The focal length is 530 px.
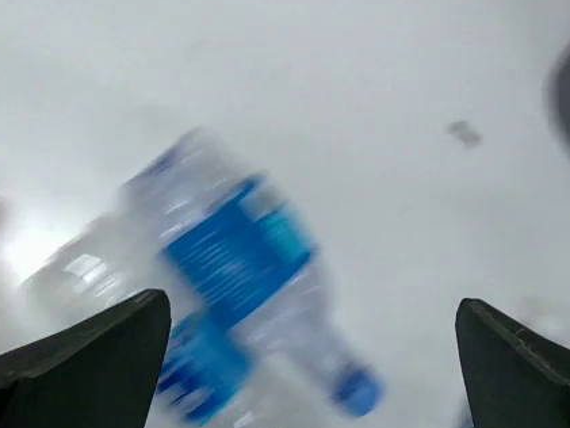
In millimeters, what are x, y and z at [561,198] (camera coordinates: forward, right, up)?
(494, 267, 16)

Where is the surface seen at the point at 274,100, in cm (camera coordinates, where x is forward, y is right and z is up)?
(39.8, -0.7, 8.2)

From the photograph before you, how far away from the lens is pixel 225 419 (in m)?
0.346

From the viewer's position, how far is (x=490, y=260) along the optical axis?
449 millimetres

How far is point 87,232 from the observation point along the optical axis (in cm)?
33.5

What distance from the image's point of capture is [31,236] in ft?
1.062

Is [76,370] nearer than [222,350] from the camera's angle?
Yes

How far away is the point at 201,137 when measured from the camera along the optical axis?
0.372m

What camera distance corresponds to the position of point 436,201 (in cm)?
43.8

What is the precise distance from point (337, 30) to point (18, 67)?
0.749 feet

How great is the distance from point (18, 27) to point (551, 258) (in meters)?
0.459

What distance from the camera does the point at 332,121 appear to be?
1.355 feet

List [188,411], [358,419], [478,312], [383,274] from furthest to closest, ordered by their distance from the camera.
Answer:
[383,274]
[358,419]
[188,411]
[478,312]

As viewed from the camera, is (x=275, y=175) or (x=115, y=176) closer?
(x=115, y=176)

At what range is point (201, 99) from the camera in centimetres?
37.7

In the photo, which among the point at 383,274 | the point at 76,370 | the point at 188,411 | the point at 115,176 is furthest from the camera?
the point at 383,274

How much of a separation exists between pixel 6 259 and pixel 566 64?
1.628 ft

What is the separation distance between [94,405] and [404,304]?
33.3 cm

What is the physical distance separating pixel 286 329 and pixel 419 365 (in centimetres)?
11.6

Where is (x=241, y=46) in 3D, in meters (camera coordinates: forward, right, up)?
(0.395, -0.030, 0.120)

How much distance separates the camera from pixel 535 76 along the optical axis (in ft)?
1.662

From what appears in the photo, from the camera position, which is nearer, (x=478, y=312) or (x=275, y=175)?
(x=478, y=312)

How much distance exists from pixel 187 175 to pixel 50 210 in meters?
0.085
